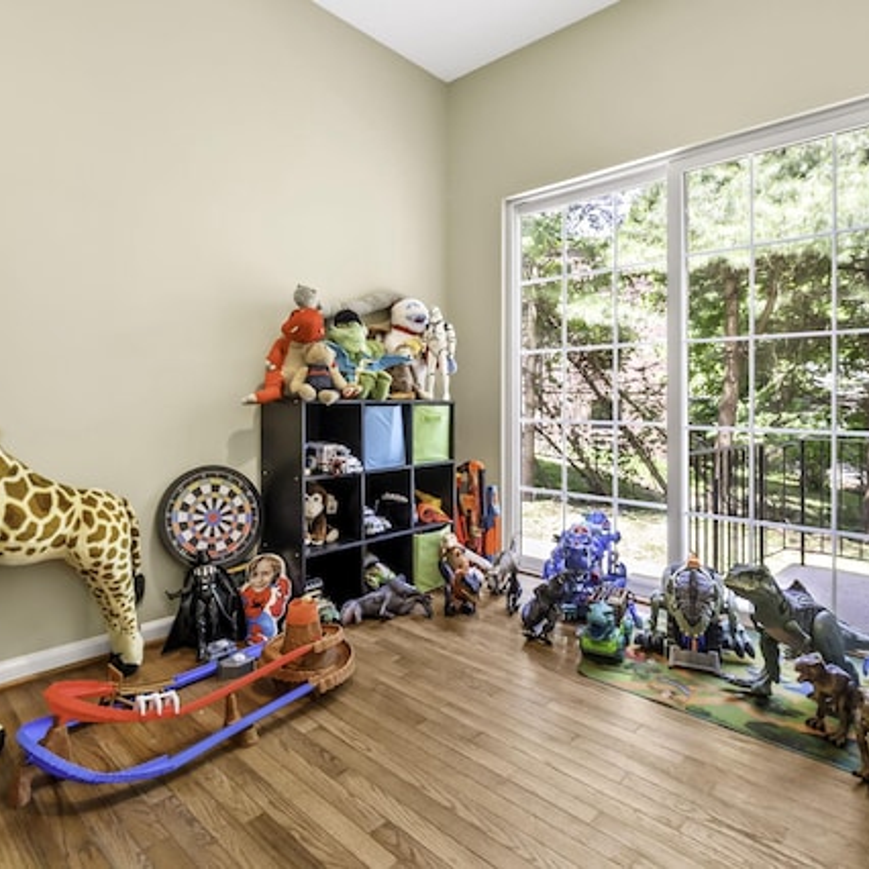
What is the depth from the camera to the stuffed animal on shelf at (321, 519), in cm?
248.8
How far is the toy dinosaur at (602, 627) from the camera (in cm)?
206.8
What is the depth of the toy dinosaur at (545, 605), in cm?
224.4
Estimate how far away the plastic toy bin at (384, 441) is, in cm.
264.5
